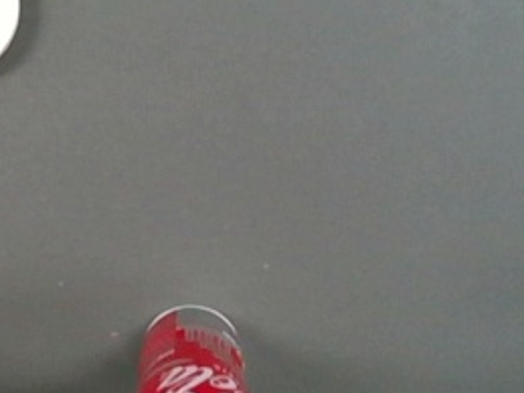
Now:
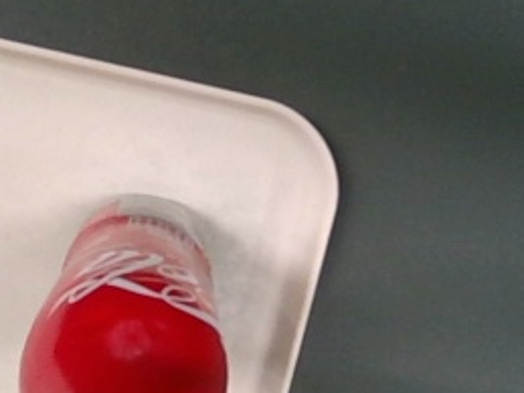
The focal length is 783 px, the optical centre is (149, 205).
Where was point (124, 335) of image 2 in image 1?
moved
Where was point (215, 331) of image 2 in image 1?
moved
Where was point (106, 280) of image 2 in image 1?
moved
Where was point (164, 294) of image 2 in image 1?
moved
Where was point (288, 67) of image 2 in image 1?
out of view
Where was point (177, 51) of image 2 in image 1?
out of view
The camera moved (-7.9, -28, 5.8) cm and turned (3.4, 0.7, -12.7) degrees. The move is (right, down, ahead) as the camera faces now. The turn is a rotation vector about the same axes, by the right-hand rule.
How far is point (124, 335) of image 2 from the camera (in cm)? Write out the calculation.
Match in image 1: it moved, so can't triangulate
Estimated depth ≈ 16.5 cm
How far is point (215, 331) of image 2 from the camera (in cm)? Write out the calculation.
Match in image 1: it moved, so can't triangulate
Estimated depth ≈ 18.3 cm
